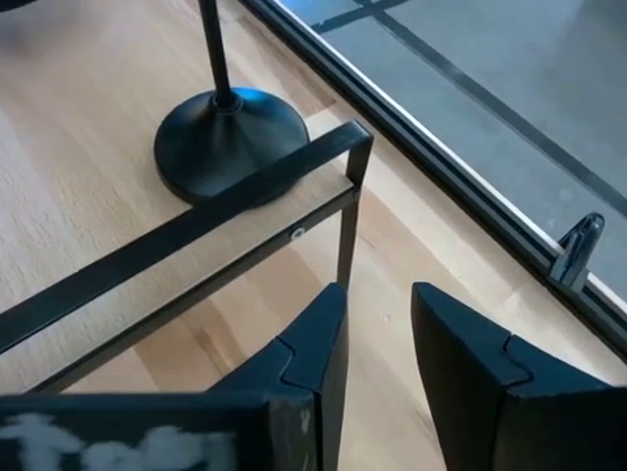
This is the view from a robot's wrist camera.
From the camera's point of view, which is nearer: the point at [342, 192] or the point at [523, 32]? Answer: point at [342, 192]
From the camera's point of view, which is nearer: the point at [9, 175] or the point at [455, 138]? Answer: point at [9, 175]
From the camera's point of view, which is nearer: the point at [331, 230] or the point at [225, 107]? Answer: point at [225, 107]
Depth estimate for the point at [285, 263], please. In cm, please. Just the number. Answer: 33.4
